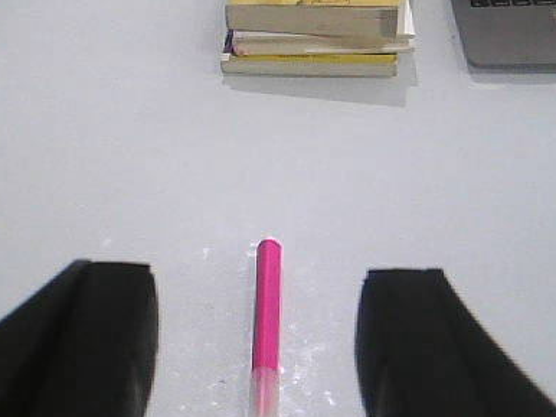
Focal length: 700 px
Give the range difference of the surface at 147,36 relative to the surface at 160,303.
207 mm.
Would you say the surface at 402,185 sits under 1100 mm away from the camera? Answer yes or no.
Yes.
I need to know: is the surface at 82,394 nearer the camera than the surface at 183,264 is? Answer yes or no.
Yes.
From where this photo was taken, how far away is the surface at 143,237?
494 mm.
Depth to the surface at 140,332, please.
100 mm.
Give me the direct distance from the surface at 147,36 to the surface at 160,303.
310 mm.
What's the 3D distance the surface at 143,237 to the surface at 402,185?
191 mm.
